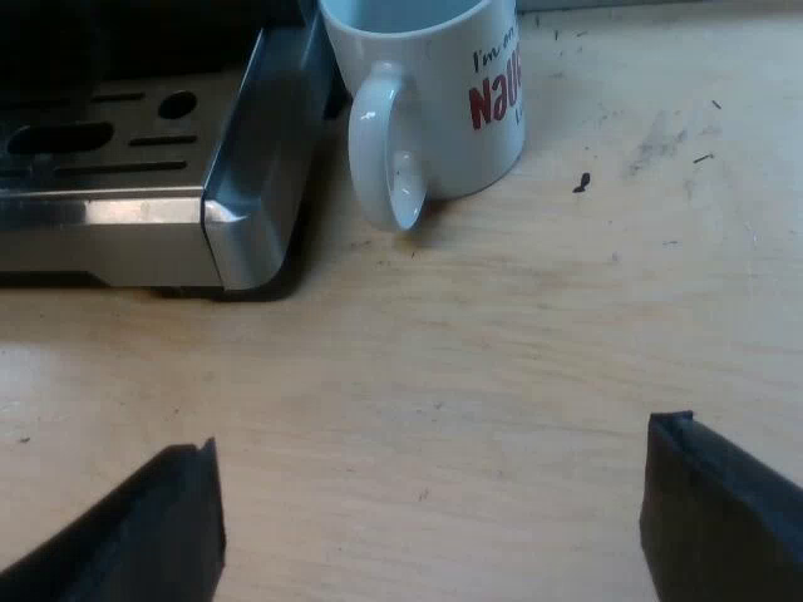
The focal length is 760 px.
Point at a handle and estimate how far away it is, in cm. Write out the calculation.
Location: (389, 178)
Edge pixels: (376, 64), (394, 230)
Apparent span = √((394 − 376)² + (230 − 64)²) = 167 px
Actual span ≈ 6.8 cm
Distance from the camera = focal length × actual span / apparent span = 760 × 6.8 / 167 = 30.9 cm
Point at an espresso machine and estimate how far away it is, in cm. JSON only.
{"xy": [163, 119], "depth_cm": 35.5}
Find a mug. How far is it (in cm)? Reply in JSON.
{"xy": [430, 68], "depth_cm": 30.5}
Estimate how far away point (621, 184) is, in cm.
35.6
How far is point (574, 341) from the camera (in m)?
0.31
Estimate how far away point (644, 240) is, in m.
0.34
